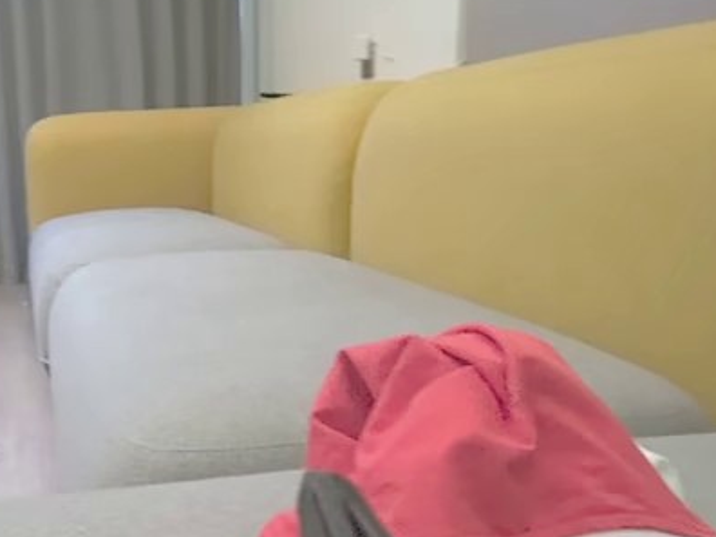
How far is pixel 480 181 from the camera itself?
1398mm

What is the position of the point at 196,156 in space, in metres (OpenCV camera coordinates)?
(-0.530, -0.371, 2.982)

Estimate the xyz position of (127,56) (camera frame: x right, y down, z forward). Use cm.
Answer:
(-95.2, -88.4, 376.2)

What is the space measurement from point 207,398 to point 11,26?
3.264 metres

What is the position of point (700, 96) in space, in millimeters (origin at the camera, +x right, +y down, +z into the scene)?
(321, -159, 1010)

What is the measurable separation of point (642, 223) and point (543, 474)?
0.763 m

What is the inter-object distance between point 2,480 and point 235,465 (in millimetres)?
959

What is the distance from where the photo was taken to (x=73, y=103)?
3.692 metres

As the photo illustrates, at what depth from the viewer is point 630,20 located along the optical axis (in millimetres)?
1643

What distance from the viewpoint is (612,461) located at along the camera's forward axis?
34.8 centimetres

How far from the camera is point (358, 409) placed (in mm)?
386

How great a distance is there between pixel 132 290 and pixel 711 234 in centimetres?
73.1

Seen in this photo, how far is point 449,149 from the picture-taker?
1.495 m

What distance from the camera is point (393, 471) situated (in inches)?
13.00

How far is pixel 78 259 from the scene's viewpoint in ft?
5.875

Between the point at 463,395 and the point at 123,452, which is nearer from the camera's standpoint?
the point at 463,395

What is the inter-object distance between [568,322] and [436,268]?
38.0 cm

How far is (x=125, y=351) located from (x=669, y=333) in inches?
22.15

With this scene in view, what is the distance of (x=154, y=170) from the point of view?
2956mm
